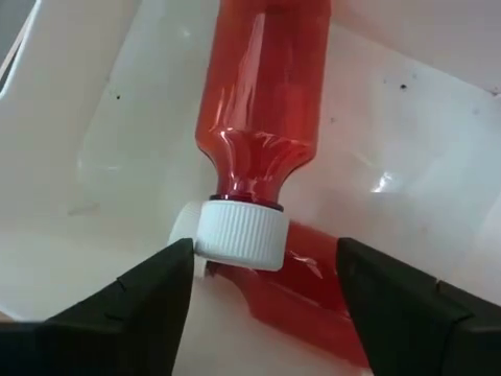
How far in the gripper's pointing direction does the red bottle lie beyond the fingertips? Round it. Answer: About 2cm along the axis.
The gripper must shift which way to line up with the small white bin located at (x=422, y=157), left or right? Answer: Right, I think.
lateral/vertical alignment correction for the red bottle
Round it. Answer: Slide 0cm left and 5cm up.
To get my fingers lined up with the white cap, which way and how far do I move sideways? Round it. Answer: Probably 1cm left.
Using the camera on the wrist, should the hand be nudged up or down to point right at the small white bin? Answer: Up from the camera's view.
